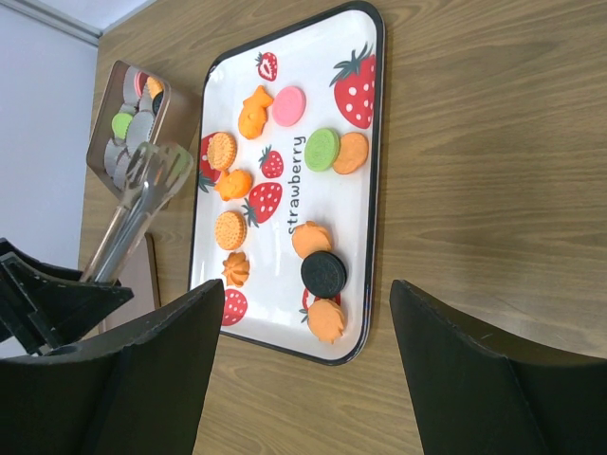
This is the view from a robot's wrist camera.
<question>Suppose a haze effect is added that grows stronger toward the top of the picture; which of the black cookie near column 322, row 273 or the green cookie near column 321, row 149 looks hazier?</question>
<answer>The green cookie.</answer>
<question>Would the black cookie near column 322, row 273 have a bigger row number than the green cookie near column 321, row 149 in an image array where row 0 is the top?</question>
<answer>Yes.</answer>
